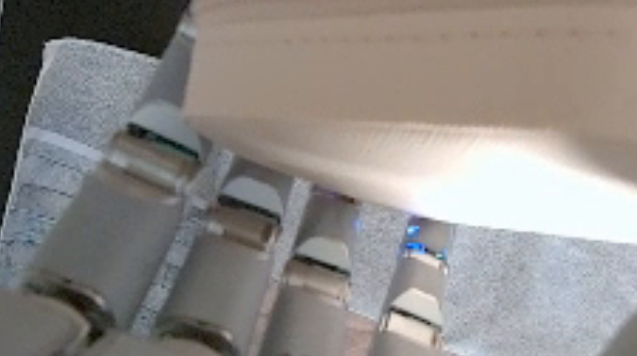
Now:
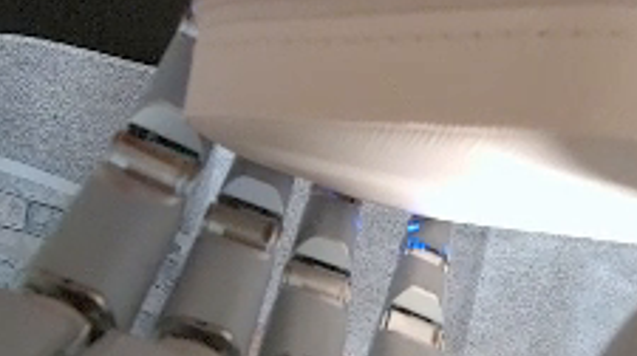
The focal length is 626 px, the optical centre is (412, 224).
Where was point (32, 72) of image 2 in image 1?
[93, 69]
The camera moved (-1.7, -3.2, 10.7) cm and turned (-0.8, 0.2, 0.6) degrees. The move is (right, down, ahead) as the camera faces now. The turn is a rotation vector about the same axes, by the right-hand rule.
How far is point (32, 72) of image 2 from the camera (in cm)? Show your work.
Match in image 1: (93, 69)
Lens distortion: small, but non-square pixels can throw off triangulation
Depth by eye ≈ 44.0 cm
